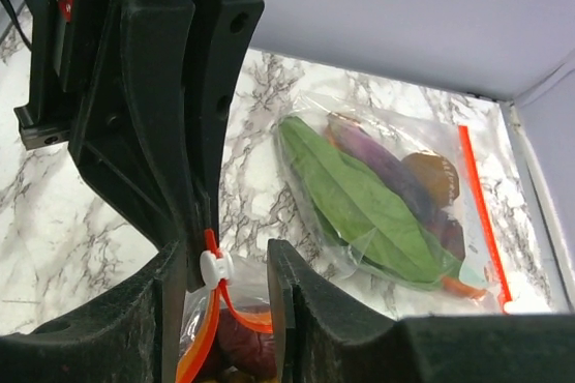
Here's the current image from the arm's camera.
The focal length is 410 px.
Compared with the fingertips, the dark red fruit at (253,345) sits off to the side by 0.014 m to the right.
The left-right offset of the slider at (214,269) with respect to the end effector is 0.006 m to the left.
For the fingertips to be even with the dark red fruit at (253,345), the arm must advance 0.036 m.
